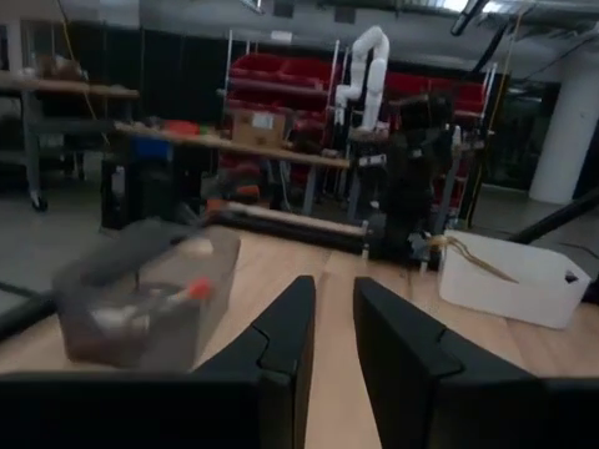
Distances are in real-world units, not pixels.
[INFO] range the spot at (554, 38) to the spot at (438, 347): 6.00 m.
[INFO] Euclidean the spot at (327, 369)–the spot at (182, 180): 2.78 m.
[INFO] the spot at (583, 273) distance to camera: 0.58 m.
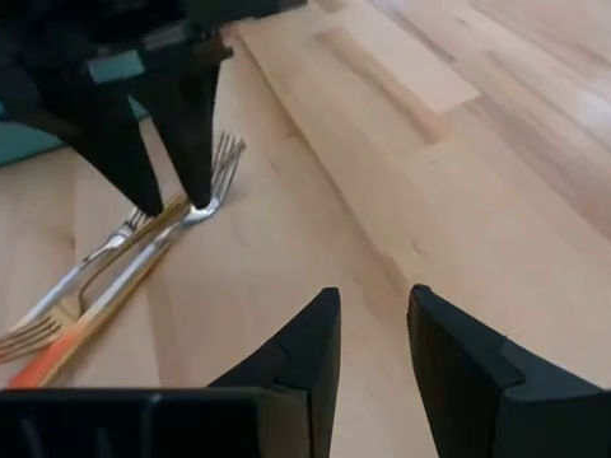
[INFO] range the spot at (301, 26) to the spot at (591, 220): 0.34 m.
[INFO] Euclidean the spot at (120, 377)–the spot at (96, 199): 0.16 m.
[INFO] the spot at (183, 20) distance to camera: 0.17 m.
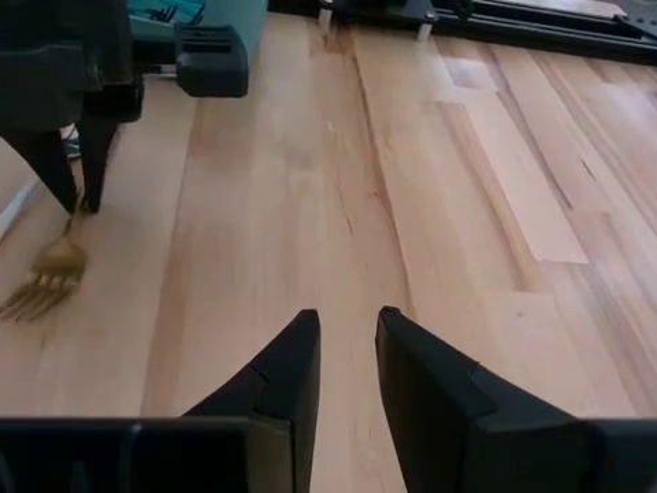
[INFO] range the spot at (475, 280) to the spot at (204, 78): 0.19 m.
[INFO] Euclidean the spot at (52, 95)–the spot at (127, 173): 0.14 m.
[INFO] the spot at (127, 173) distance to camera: 0.28 m.
